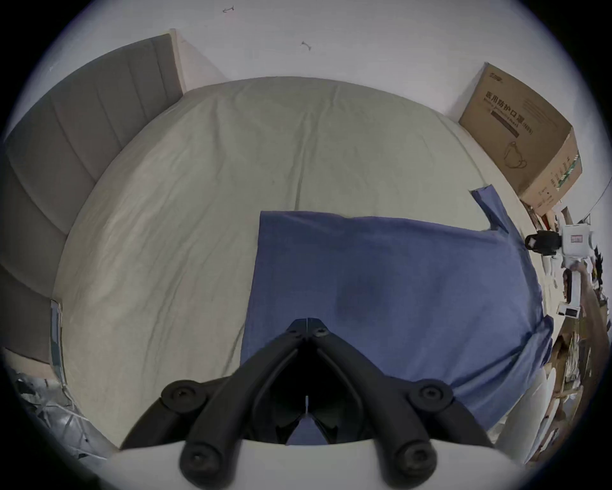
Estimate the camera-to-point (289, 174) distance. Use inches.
9.3
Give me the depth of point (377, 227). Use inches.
8.1
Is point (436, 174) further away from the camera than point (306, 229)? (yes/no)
Yes.
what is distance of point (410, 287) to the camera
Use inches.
6.8
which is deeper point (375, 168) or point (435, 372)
point (375, 168)
